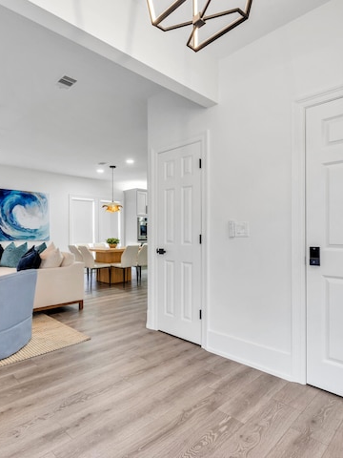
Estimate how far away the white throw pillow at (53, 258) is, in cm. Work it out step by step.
Edges: (42, 258), (62, 258)
True span: about 29.7 cm
Apparent span = 62 - 42 = 20 px
Focal length: about 280 px
Depth = focal length * true span / apparent span = 280 * 29.7 / 20 = 415.8 cm
